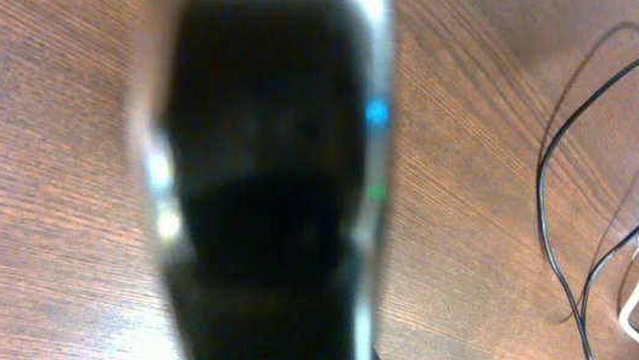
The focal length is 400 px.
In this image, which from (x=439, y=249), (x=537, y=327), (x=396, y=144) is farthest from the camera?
(x=537, y=327)

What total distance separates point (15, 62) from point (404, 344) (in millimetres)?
309

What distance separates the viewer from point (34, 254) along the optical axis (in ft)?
0.567

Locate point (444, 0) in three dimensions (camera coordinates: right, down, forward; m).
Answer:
(0.075, -0.108, 0.235)

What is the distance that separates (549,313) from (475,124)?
0.886 ft

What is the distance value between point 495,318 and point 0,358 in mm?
372

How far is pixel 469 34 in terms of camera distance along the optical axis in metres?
0.253

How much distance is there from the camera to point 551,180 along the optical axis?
349 millimetres

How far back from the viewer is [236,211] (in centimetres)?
20.5

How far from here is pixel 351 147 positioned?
228 mm

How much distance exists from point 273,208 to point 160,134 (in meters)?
0.070

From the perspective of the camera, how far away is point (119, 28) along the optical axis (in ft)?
0.532

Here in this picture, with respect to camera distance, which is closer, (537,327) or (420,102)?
(420,102)

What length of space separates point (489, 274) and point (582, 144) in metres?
0.145

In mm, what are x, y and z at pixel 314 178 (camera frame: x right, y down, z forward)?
(-3, -1, 222)

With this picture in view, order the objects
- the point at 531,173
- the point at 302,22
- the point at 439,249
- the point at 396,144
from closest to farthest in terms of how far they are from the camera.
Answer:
the point at 302,22 → the point at 396,144 → the point at 439,249 → the point at 531,173

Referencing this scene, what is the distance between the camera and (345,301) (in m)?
0.268

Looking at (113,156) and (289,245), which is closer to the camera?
(113,156)

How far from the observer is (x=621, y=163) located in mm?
400

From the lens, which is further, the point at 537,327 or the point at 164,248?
the point at 537,327

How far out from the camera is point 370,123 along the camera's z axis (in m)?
0.232

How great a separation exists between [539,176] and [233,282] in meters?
0.272

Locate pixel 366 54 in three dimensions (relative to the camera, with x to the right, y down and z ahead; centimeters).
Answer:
(2.6, -6.9, 21.7)
